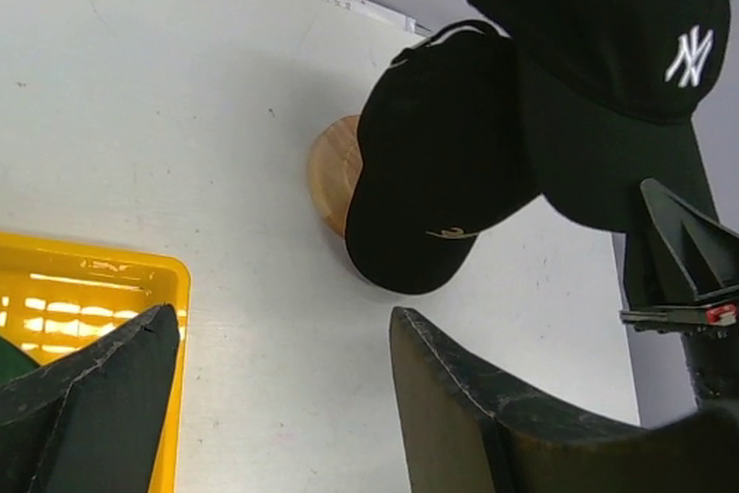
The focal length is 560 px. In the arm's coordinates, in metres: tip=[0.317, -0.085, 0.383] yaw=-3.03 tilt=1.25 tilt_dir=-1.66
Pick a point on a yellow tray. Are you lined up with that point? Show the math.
Yellow tray: at (50, 294)
Spot straight below the gripper: (72, 394)
Gap right in the image ≈ -0.028 m
Gap up in the image ≈ 0.080 m
Image right, in the arm's axes = (cos(yaw), sin(yaw)) = (cos(-3.03), sin(-3.03)) = (-0.994, -0.111)
Image up, in the arm's axes = (-sin(yaw), cos(yaw)) = (0.111, -0.994)
Move = gap right × image right + gap up × image up = -0.028 × (-0.994, -0.111) + 0.080 × (0.111, -0.994) = (0.037, -0.076) m
Goal = tip + move = (0.317, -0.085) + (0.037, -0.076) = (0.354, -0.161) m
Distance to move = √(0.037² + (-0.076)²) = 0.085 m
Lined up (within 0.02 m)? 0.085 ≥ 0.02, so no
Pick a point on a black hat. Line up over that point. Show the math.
Black hat: at (445, 174)
Spot straight below the gripper: (72, 394)
Gap right in the image ≈ 0.237 m
Gap up in the image ≈ 0.172 m
Image right, in the arm's axes = (cos(yaw), sin(yaw)) = (cos(-3.03), sin(-3.03)) = (-0.994, -0.111)
Image up, in the arm's axes = (-sin(yaw), cos(yaw)) = (0.111, -0.994)
Move = gap right × image right + gap up × image up = 0.237 × (-0.994, -0.111) + 0.172 × (0.111, -0.994) = (-0.216, -0.197) m
Goal = tip + move = (0.317, -0.085) + (-0.216, -0.197) = (0.101, -0.282) m
Distance to move = √((-0.216)² + (-0.197)²) = 0.292 m
Lined up before the move (within 0.02 m)? 0.292 ≥ 0.02, so no
